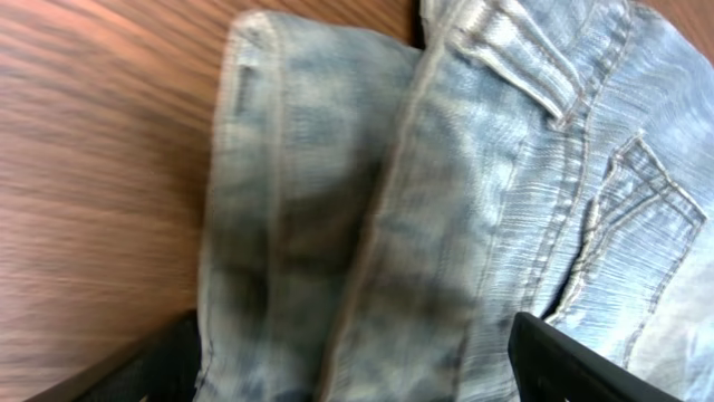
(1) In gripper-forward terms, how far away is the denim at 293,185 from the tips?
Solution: 20 mm
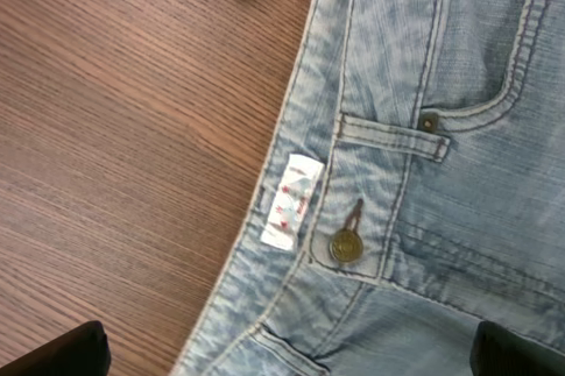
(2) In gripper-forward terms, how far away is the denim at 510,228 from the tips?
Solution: 105 mm
